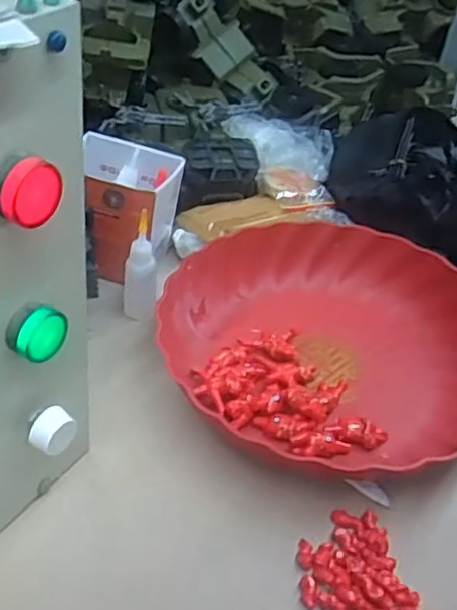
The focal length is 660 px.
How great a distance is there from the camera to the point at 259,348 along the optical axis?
0.515 metres

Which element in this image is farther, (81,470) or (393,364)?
(393,364)

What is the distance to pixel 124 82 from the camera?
0.641 metres

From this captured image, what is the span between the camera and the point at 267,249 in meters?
0.565

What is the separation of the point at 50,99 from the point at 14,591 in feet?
0.853

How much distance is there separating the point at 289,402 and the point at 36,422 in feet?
0.625

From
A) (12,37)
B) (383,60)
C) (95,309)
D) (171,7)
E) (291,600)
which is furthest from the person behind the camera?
(383,60)

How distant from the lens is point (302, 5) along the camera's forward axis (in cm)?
88.8

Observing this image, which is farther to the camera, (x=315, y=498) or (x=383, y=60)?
(x=383, y=60)

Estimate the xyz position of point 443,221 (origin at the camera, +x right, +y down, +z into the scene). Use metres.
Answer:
(0.197, -0.076, 0.643)

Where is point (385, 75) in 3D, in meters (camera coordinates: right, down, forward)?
(0.183, -0.271, 0.821)

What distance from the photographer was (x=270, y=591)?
0.377 meters

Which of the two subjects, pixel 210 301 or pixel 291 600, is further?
pixel 210 301

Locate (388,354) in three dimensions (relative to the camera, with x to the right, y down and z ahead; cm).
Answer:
(12.6, 4.0, 54.4)

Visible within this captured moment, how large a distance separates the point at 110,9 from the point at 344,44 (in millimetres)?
332

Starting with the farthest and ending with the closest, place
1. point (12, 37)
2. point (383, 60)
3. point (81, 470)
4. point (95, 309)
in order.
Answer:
point (383, 60) > point (95, 309) > point (81, 470) > point (12, 37)

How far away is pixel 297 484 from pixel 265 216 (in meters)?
0.267

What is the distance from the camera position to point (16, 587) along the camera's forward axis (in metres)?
0.348

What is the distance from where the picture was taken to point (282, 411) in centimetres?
46.5

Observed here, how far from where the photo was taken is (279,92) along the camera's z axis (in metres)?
0.734

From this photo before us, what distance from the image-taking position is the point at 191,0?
29.05 inches

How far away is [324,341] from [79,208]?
27.8 centimetres

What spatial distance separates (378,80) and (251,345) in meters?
0.448
